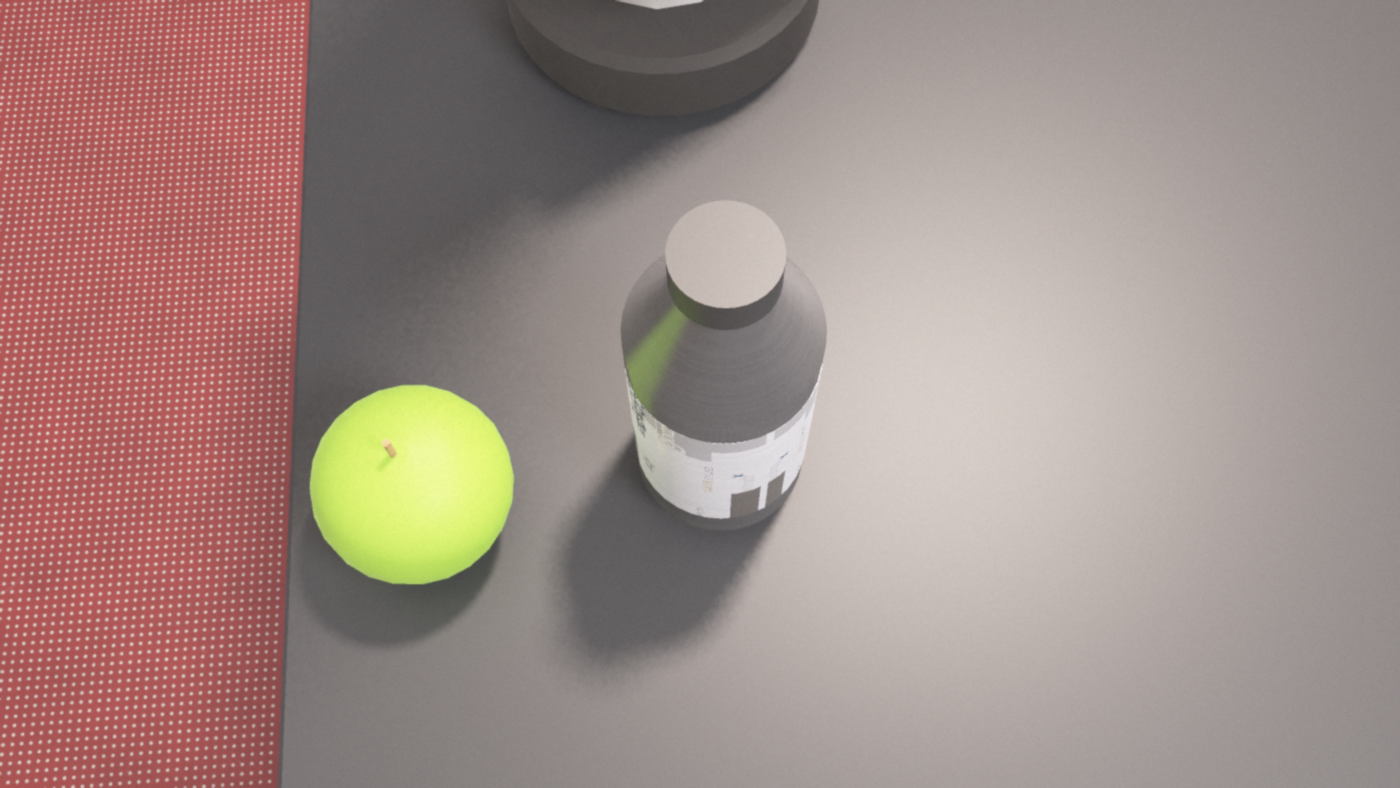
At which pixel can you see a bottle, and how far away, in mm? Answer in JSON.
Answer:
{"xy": [722, 367], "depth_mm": 351}

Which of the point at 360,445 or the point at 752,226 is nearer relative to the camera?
the point at 752,226

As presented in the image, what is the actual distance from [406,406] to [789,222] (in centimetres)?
16.6

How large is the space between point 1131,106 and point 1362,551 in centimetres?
18.7

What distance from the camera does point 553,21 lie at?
494mm

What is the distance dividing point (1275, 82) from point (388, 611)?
0.389 m

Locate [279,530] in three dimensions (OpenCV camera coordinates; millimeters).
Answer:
(-402, 131, 1285)

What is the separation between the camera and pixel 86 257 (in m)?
1.396

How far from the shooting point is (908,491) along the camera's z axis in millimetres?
463

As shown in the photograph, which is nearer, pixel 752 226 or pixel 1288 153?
pixel 752 226

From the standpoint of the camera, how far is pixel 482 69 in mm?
529

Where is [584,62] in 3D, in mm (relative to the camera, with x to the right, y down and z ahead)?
(-43, -122, 495)

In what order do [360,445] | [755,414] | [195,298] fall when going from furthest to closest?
[195,298], [360,445], [755,414]

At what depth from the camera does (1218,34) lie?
53.3cm

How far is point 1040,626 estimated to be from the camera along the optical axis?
0.445m

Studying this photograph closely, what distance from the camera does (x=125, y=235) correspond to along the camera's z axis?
140.5 centimetres

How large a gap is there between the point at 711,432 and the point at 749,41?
187 mm

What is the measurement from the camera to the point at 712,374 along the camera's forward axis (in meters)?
0.352
